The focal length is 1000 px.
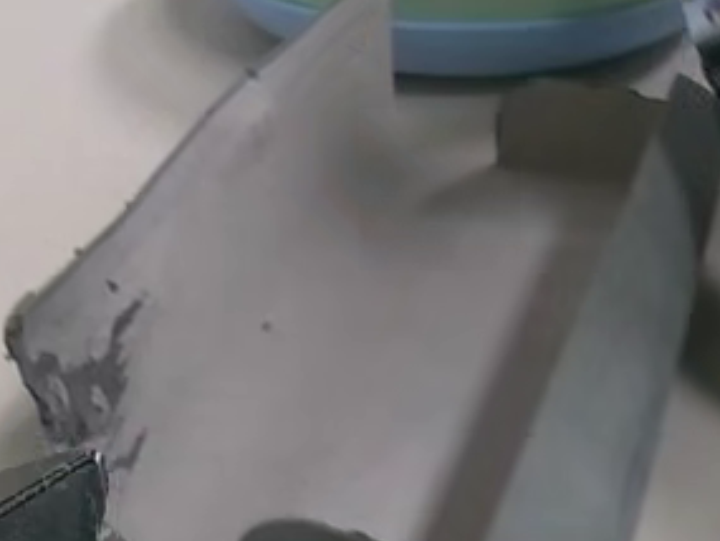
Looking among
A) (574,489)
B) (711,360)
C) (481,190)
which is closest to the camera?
(574,489)

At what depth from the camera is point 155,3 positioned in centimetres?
38.4

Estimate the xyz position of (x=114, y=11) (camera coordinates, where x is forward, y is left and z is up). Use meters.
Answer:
(0.381, 0.090, 0.095)

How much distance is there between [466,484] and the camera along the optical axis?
0.178 m

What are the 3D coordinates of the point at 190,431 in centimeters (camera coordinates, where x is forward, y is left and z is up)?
(19.4, 3.3, -3.2)

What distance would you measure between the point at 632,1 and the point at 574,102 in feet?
0.178

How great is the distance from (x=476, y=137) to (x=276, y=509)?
0.456ft

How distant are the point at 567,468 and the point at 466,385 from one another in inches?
1.99

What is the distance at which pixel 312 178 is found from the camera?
23.5 cm

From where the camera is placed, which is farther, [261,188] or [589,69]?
[589,69]

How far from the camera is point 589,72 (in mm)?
305

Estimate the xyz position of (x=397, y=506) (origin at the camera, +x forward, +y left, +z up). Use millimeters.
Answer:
(173, -7, -42)

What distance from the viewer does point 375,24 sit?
0.244m

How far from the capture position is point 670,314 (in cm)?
18.5

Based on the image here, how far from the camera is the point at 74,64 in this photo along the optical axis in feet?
1.126

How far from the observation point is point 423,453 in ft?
0.605

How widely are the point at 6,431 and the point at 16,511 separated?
0.430 feet

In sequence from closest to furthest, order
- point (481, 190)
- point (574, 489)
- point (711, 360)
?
point (574, 489) < point (711, 360) < point (481, 190)

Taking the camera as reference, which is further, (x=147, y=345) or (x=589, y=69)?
(x=589, y=69)

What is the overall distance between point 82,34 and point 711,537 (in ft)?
0.934

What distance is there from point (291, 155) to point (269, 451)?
6.9 centimetres

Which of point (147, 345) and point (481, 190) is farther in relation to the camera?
point (481, 190)

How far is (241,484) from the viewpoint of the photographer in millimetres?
181
